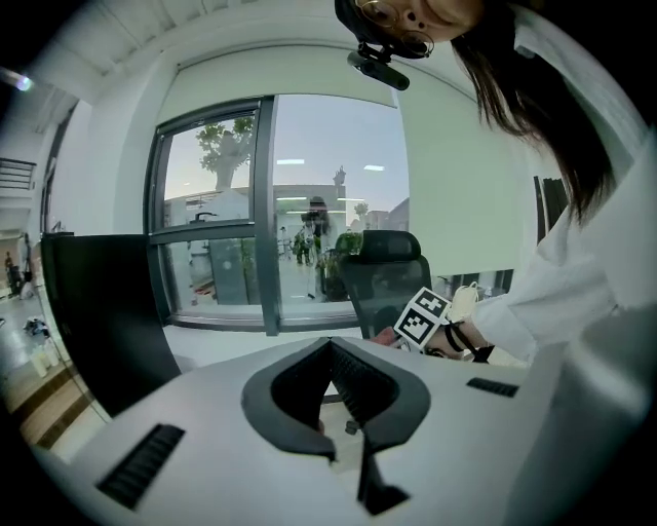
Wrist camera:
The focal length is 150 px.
How far is it from the spot at x=345, y=241 over to the spot at x=248, y=151?
Options: 399 millimetres | 828 millimetres
828 millimetres
Give the depth of the spot at x=384, y=193 relative to the camera.
Options: 880 millimetres | 1331 millimetres
880 millimetres
Guess how far the spot at x=216, y=167 is from the lens.
Options: 351 millimetres | 772 millimetres
772 millimetres
Is it more than 2100 millimetres from the camera to the spot at x=345, y=241?
Options: No | Yes
No
Tell me the distance from the viewpoint to the spot at x=429, y=293.
Options: 499 millimetres | 264 millimetres
264 millimetres
